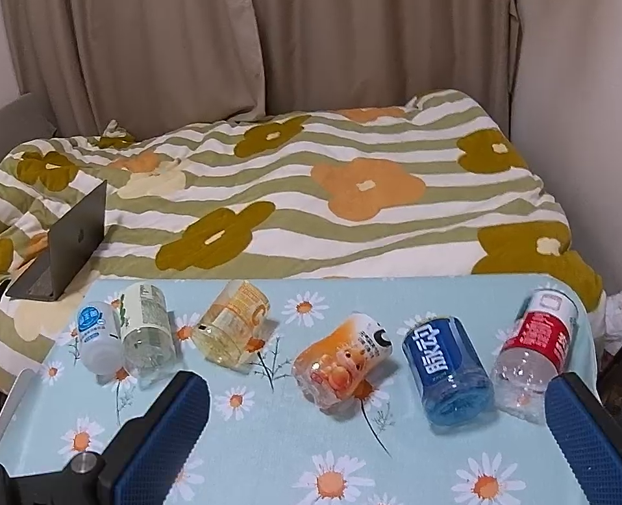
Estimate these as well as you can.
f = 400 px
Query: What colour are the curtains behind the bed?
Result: The curtains are a greyish brown.
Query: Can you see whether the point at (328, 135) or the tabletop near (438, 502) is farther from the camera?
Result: the point at (328, 135)
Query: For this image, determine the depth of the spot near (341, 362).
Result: 0.35 m
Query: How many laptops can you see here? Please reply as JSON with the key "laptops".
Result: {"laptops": 1}
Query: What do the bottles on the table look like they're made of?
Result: Clear plastic
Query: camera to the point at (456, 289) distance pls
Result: 0.46 m
